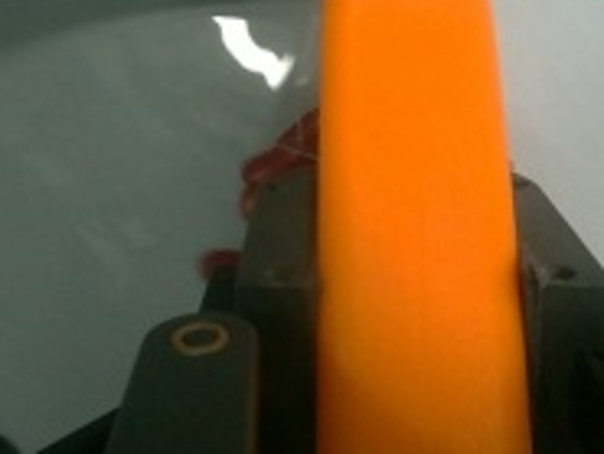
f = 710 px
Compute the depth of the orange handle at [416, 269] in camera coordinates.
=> Maybe 8.0 cm.
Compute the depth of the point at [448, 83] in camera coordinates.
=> Maybe 8.7 cm.
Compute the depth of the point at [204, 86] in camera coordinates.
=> Maybe 17.0 cm.
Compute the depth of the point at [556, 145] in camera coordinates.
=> Maybe 15.9 cm.
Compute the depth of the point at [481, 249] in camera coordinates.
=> Maybe 8.0 cm.
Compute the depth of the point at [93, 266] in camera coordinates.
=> Maybe 16.1 cm.
